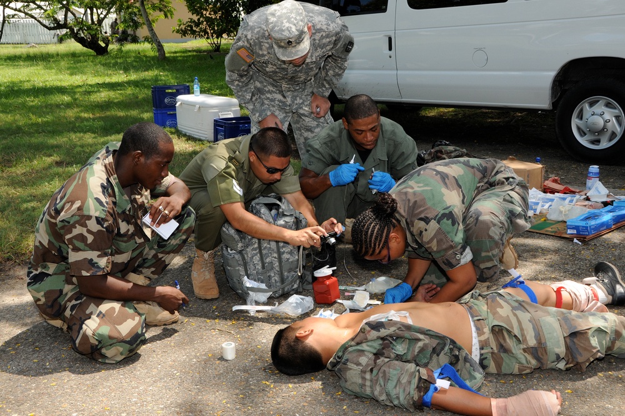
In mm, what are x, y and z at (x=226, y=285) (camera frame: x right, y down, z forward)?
(-569, 513, 3918)

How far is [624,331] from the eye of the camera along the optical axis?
109 inches

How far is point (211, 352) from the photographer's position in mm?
3100

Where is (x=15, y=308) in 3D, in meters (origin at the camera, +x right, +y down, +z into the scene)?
(-1.80, 0.61, 3.60)

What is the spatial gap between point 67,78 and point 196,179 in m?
9.97

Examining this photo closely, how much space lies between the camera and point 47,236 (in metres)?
2.99

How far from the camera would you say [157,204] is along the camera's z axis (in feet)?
10.7

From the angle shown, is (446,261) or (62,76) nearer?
(446,261)

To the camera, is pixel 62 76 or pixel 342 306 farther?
pixel 62 76

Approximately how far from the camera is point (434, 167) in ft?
10.7

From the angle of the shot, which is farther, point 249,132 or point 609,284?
point 249,132

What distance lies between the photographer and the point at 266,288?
3.61 meters

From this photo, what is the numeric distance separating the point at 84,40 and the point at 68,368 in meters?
18.2

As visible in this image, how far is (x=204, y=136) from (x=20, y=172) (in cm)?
210

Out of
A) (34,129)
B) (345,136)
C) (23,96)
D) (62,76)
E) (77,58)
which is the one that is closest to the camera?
(345,136)

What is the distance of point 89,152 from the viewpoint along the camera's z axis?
21.6 ft

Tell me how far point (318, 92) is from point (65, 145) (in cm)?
339

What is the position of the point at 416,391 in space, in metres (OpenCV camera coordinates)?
(0.44, 0.77, 2.48)

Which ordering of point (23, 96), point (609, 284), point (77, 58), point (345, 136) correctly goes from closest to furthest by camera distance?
1. point (609, 284)
2. point (345, 136)
3. point (23, 96)
4. point (77, 58)

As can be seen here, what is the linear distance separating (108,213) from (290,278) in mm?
1218

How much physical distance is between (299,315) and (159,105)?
5169 millimetres

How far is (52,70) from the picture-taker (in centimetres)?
1388

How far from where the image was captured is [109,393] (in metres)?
2.74
